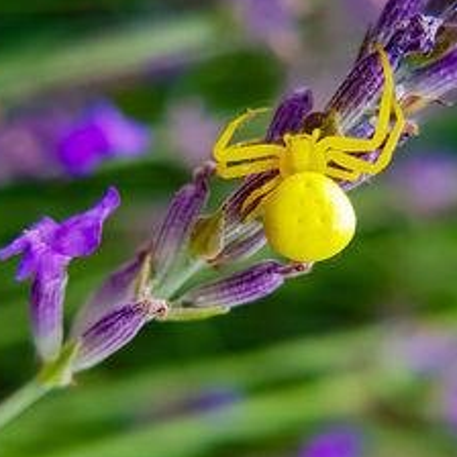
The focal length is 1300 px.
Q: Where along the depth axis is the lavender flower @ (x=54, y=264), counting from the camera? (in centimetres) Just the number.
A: 6.6
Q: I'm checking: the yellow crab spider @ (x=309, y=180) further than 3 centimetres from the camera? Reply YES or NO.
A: YES.
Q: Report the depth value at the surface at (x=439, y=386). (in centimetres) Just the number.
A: 12.1
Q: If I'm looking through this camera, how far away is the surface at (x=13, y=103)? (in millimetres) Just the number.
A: 110
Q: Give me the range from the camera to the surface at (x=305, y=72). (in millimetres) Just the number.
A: 107
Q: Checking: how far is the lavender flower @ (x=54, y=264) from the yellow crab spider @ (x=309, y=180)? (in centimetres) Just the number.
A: 1.5
